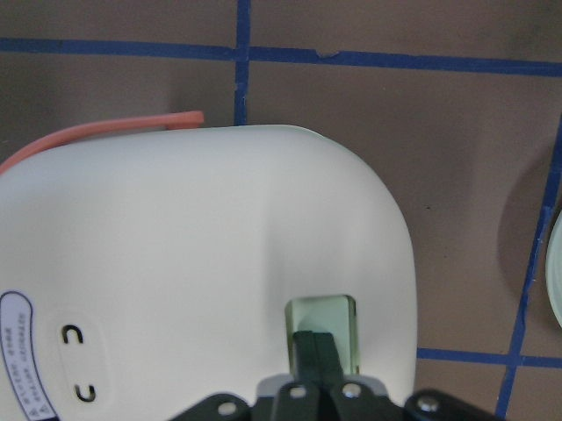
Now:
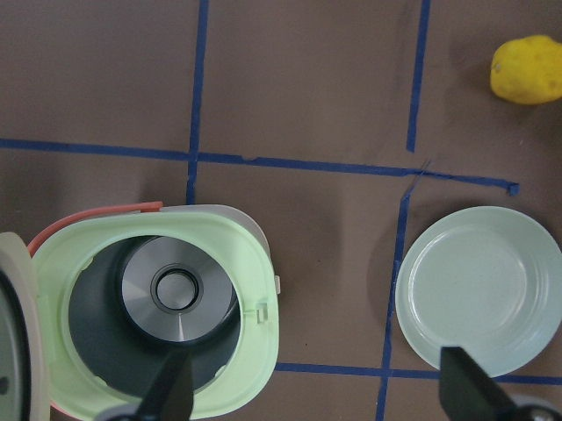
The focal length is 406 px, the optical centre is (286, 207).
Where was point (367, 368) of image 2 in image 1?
[488, 354]
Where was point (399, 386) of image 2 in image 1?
[531, 377]
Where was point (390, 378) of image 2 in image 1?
[519, 367]
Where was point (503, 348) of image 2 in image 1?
out of view
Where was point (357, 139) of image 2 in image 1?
[500, 16]
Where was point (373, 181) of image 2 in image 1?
[520, 85]
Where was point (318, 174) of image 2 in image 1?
[434, 75]
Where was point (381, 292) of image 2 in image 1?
[518, 252]
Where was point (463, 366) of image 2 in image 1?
on the gripper
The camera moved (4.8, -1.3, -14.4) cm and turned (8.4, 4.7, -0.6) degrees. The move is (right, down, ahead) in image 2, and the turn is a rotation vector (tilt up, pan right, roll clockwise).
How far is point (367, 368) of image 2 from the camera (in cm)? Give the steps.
In image 1: (488, 354)
Lens distortion: small
Corrected for the turn = (488, 354) rotated by (-8.4, -4.7, 0.6) degrees = (458, 421)
Disparity in x = 458 − 367 = 91 px
Pixels from centre = 458 − 286 = 172 px
Depth = (focal length × move right − pixels from centre × move ahead) / disparity = (406 × 4.8 − 172 × (-14.4)) / 91 = (1948.8 − (-2476.8)) / 91 = 4425.6 / 91 = 48.6 cm
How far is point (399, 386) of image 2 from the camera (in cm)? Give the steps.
In image 1: (531, 377)
Lens distortion: small
Corrected for the turn = (531, 377) rotated by (-8.4, -4.7, 0.6) degrees = (502, 445)
Disparity in x = 502 − 399 = 103 px
Pixels from centre = 502 − 286 = 216 px
Depth = (focal length × move right − pixels from centre × move ahead) / disparity = (406 × 4.8 − 216 × (-14.4)) / 103 = (1948.8 − (-3110.4)) / 103 = 5059.2 / 103 = 49.1 cm
